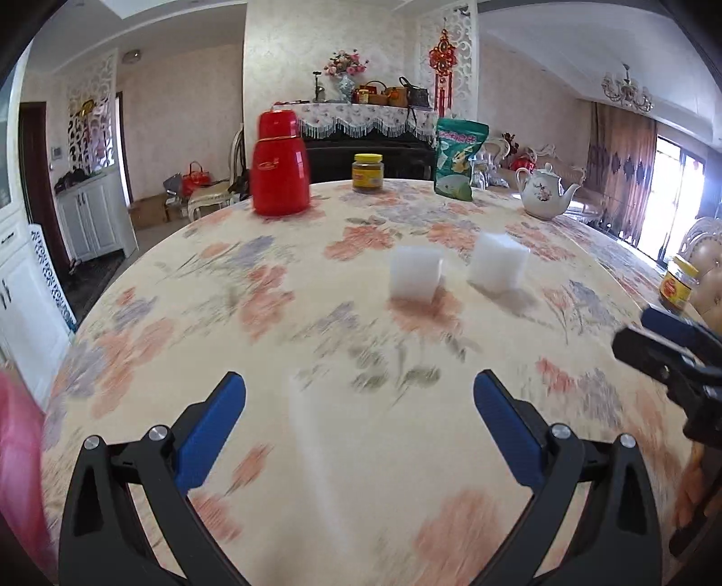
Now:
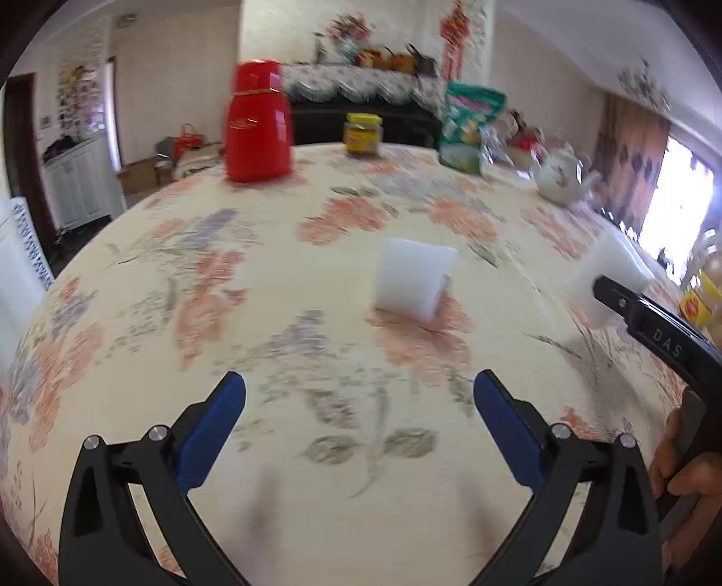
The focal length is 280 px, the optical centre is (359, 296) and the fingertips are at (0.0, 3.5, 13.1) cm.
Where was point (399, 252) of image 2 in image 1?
[404, 258]
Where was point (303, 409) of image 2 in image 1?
[346, 360]
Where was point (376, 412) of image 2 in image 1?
[397, 359]
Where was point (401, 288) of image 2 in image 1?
[407, 282]
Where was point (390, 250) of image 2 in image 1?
[397, 256]
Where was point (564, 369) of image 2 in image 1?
[539, 336]
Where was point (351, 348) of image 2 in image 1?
[375, 323]
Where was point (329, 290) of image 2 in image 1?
[356, 289]
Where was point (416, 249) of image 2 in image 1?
[415, 254]
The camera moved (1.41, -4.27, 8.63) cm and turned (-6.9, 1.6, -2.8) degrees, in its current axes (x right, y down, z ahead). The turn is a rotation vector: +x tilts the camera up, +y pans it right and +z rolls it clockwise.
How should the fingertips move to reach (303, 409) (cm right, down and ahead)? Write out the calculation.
Match in image 1: (346, 360)
Lens distortion: too large to triangulate
Depth by eye ≈ 15.4 cm
Right of the camera ≈ -3.3 cm
Down from the camera ≈ 6.7 cm
From the fingertips = (right, down, depth) − fingertips = (-3.3, 6.7, 15.4) − (0.0, 3.5, 13.1) = (-3.3, 3.2, 2.3) cm
Would closing now pinch that exact spot? no
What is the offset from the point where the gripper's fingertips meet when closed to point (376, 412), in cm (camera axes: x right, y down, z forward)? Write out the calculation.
Match in image 1: (397, 359)
Lens distortion: too large to triangulate
Depth by eye ≈ 15.7 cm
Right of the camera ≈ 1.0 cm
Down from the camera ≈ 6.9 cm
From the fingertips = (right, down, depth) − fingertips = (1.0, 6.9, 15.7) − (0.0, 3.5, 13.1) = (1.0, 3.4, 2.6) cm
Would closing now pinch that exact spot? no
